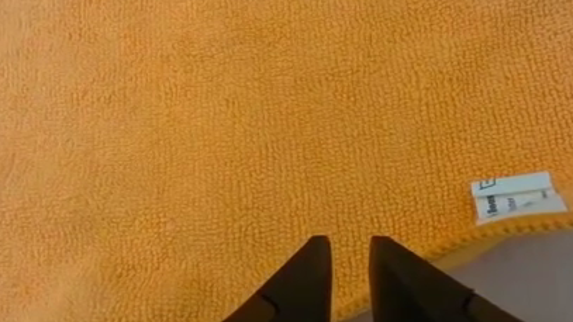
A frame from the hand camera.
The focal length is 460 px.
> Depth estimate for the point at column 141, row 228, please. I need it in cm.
That's 14.9 cm.
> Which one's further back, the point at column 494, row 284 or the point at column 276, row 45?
The point at column 276, row 45 is farther.
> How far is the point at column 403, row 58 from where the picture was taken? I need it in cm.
Roughly 14.7 cm.
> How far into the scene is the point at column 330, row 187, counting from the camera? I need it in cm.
The camera is 14.1 cm from the point at column 330, row 187.
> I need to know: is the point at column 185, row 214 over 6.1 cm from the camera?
yes
